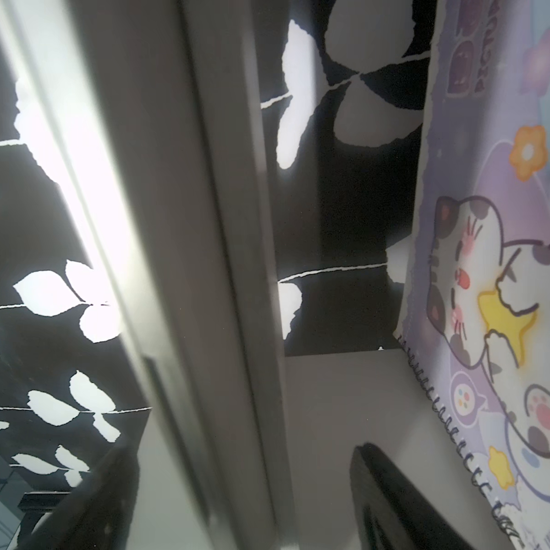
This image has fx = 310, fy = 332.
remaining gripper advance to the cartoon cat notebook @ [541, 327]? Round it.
Approx. 5 cm.
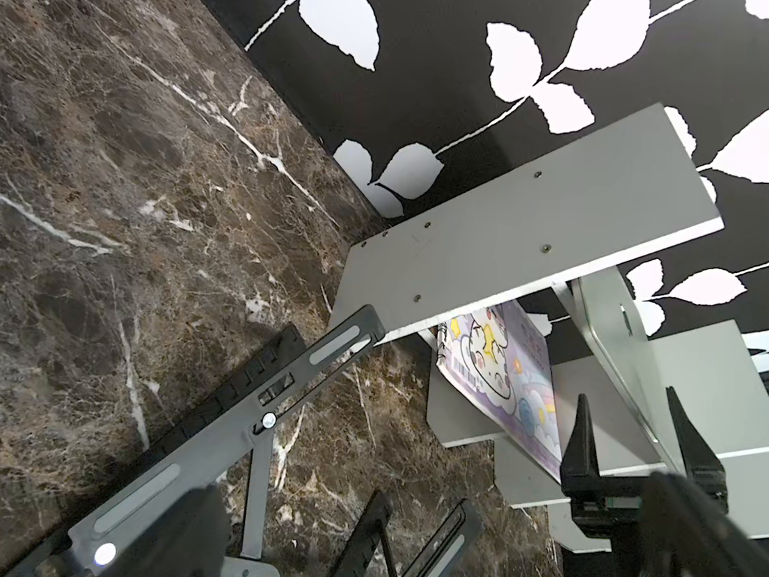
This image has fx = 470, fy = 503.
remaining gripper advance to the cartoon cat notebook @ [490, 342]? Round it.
Approx. 35 cm.
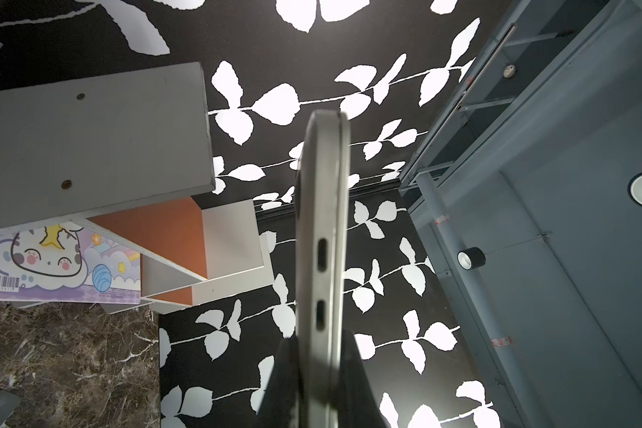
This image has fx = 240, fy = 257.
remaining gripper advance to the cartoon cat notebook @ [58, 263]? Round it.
Approx. 18 cm.
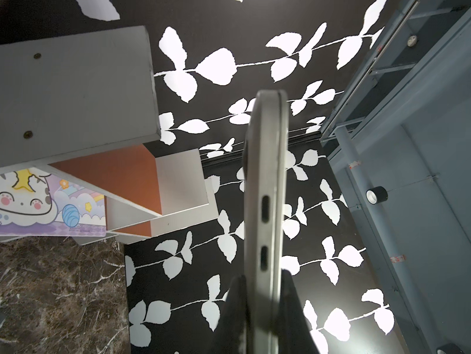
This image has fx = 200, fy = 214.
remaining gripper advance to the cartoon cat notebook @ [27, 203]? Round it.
Approx. 18 cm.
